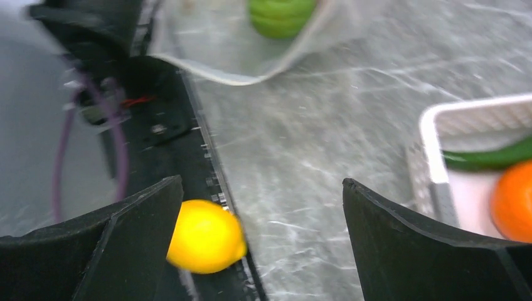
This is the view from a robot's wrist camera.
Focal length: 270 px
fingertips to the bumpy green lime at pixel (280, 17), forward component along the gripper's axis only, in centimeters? Approximately 19.3 centimeters
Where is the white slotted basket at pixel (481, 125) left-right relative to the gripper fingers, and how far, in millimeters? Right: 210 millimeters
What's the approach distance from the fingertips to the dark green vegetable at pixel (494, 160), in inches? Approximately 3.2 inches
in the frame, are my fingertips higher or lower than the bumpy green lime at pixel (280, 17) Lower
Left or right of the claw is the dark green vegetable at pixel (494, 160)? Right
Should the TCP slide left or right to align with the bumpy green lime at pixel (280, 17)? Right
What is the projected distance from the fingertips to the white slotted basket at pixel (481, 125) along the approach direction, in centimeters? Approximately 10.5 centimeters
